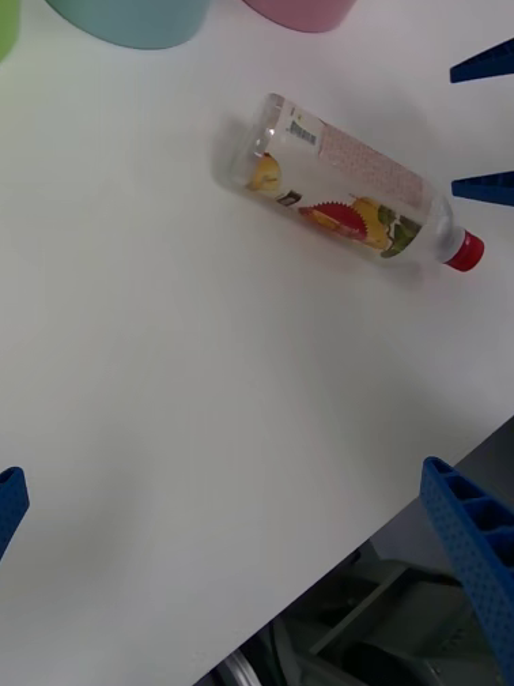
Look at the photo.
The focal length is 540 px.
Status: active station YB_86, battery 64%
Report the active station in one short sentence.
The active station is YB_86.
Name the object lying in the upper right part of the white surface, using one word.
Bottle
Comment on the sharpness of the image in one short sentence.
The image is somewhat soft, so small printed text can't be read clearly.
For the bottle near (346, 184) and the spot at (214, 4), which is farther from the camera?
the spot at (214, 4)
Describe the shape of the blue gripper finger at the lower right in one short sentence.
It is a long wedge that tapers to a rounded tip, with hollow gaps between its ribs.
